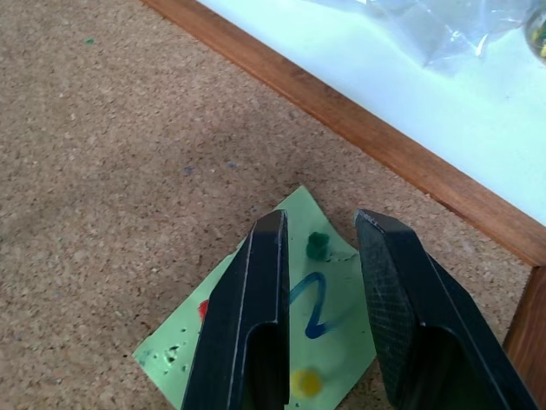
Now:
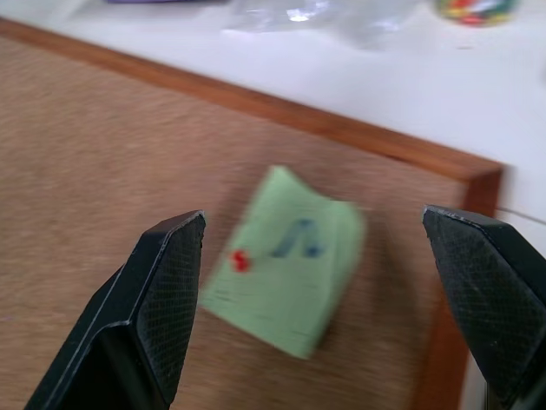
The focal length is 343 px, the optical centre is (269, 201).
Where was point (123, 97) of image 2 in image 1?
[111, 19]
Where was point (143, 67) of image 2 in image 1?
out of view
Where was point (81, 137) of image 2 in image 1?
[35, 57]
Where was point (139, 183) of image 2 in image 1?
[99, 149]
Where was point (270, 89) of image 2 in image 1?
[308, 64]
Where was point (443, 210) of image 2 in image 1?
on the gripper
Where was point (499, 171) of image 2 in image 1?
out of view
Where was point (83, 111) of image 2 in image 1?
[50, 21]
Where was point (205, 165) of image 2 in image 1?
[198, 147]
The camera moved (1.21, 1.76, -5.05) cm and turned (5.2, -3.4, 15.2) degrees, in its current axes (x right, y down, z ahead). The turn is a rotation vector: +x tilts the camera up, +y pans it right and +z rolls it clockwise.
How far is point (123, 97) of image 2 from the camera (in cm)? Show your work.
Same point in image 1: (111, 19)
Lens distortion: small
Without the rotation = (111, 19) rotated by (-5.2, 3.4, -15.2) degrees = (105, 103)
Disparity in x = 105 − 123 = -18 px
Pixels from centre = 105 − 269 = -164 px
Depth = (focal length × move right − pixels from centre × move ahead) ÷ disparity = (343 × 1.21 − (-164) × (-5.05)) ÷ (-18) = (415.03 − 828.2) ÷ (-18) = -413.17 ÷ (-18) = 23.0 cm
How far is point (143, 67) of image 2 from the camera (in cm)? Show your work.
Same point in image 1: out of view, so can't triangulate
Depth ≈ 23.7 cm
